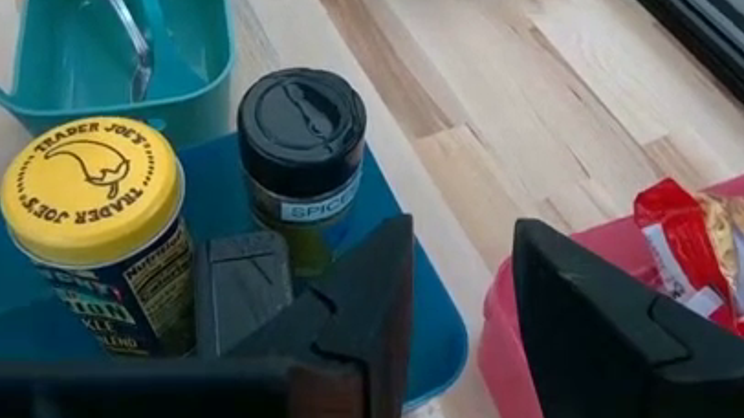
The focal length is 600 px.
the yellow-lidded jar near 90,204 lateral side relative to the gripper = left
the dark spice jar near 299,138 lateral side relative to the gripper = left
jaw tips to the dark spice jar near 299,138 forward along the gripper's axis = 9.1 centimetres
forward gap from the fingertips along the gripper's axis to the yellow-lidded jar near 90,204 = 5.5 centimetres
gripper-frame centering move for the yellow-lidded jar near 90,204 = left 10.2 centimetres / down 2.1 centimetres
